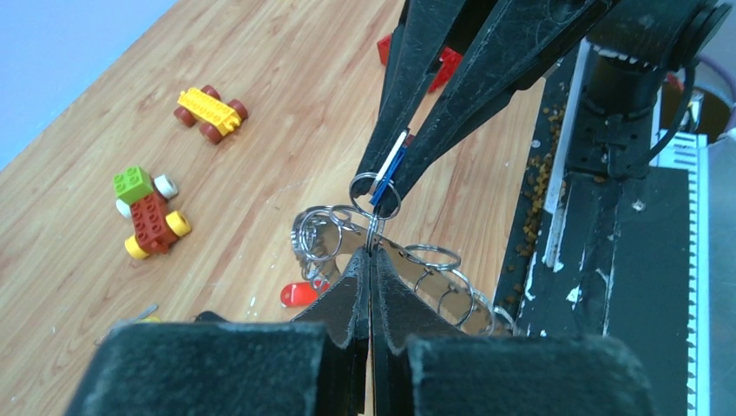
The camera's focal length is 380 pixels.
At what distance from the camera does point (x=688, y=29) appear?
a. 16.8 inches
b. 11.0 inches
b
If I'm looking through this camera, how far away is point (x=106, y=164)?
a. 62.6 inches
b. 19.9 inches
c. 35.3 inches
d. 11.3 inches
b
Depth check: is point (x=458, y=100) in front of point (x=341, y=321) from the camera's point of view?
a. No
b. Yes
a
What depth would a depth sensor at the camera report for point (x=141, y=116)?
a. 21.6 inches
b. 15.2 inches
a
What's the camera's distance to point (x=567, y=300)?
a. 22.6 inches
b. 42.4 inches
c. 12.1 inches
c
